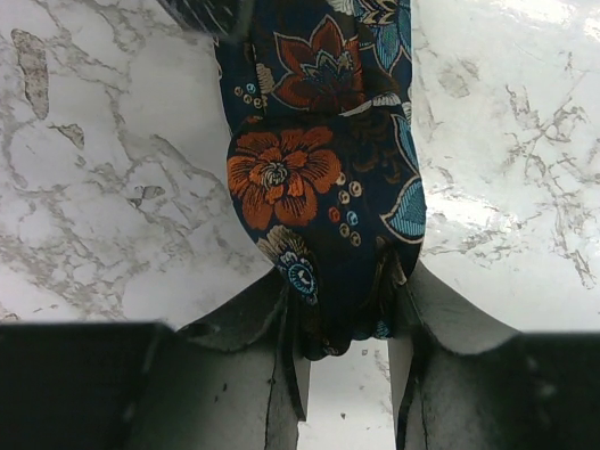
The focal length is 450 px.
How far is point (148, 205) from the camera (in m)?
0.152
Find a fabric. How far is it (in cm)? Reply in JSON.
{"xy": [325, 186], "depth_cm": 10.3}
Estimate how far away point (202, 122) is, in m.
0.146
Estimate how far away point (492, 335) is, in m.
0.069
